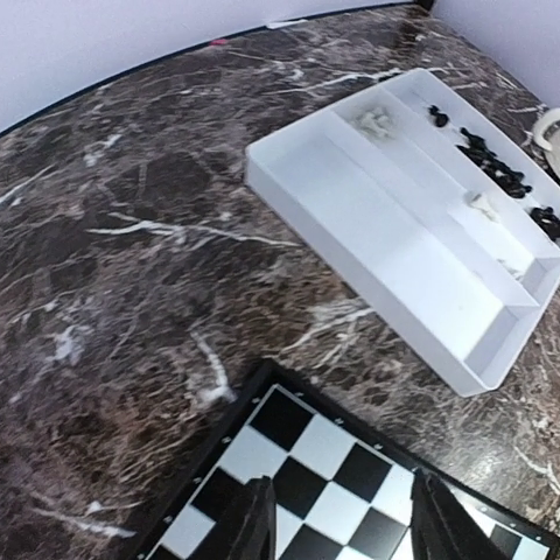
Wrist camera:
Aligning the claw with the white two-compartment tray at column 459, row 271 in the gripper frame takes 107 millimeters right and 45 millimeters down.
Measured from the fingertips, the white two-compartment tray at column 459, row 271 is 282 millimeters away.
